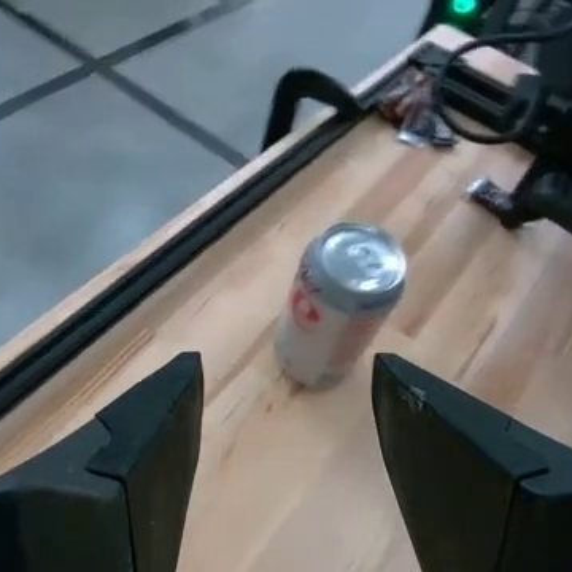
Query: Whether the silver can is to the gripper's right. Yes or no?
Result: Yes.
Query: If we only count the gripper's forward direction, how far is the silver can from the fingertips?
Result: Estimated 19 cm.
